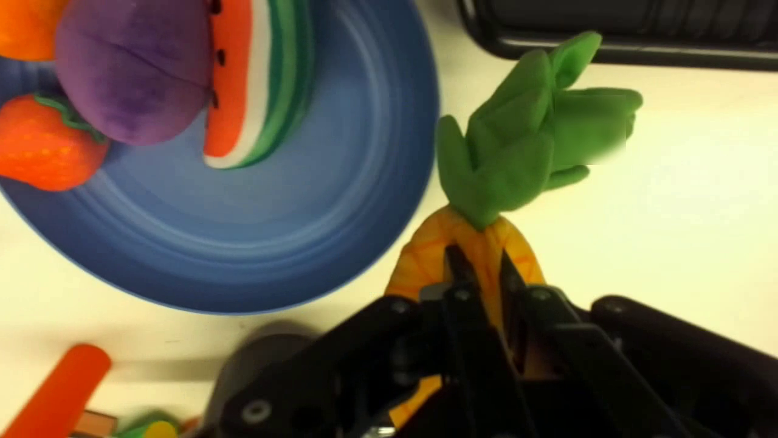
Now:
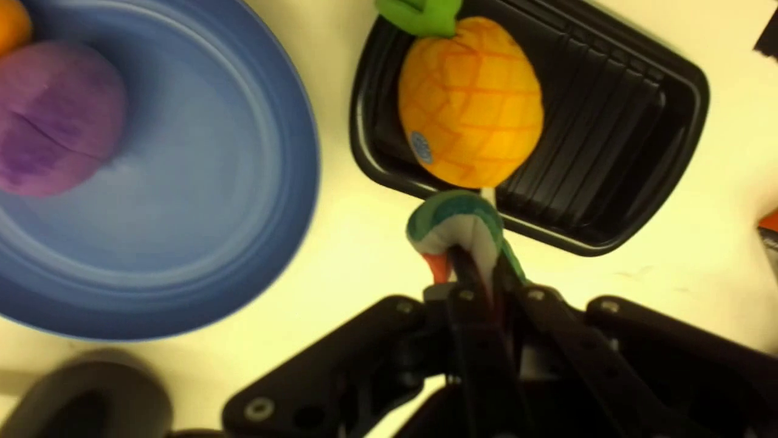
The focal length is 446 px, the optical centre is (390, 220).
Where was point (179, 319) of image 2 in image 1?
[329, 276]
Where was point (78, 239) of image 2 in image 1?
[213, 221]
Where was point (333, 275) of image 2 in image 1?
hidden
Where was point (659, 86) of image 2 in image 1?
out of view
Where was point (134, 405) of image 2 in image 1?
hidden
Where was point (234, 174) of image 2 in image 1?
[339, 106]
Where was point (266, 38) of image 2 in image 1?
out of view
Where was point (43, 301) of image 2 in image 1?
[203, 287]
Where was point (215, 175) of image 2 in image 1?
[320, 113]
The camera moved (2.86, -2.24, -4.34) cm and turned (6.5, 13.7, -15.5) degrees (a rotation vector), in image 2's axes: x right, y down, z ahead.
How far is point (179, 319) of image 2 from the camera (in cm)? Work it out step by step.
In image 1: (329, 276)
Lens distortion: small
Corrected for the turn = (329, 276) rotated by (-6.5, -13.7, 15.5) degrees = (192, 298)
Parallax in y = 298 - 319 = -21 px
Pixels from centre = 298 - 220 = 78 px
Depth = (focal length * move down - pixels from centre * move ahead) / parallax = (446 * (-2.24) - 78 * (-4.34)) / (-21) = (-999.04 - (-338.52)) / (-21) = -660.52 / (-21) = 31.5 cm
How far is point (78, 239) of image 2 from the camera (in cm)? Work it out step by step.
In image 1: (213, 221)
Lens distortion: small
Corrected for the turn = (213, 221) rotated by (-6.5, -13.7, 15.5) degrees = (75, 205)
Parallax in y = 205 - 239 = -34 px
Pixels from centre = 205 - 220 = -15 px
Depth = (focal length * move down - pixels from centre * move ahead) / parallax = (446 * (-2.24) - (-15) * (-4.34)) / (-34) = (-999.04 - 65.1) / (-34) = -1064.14 / (-34) = 31.3 cm
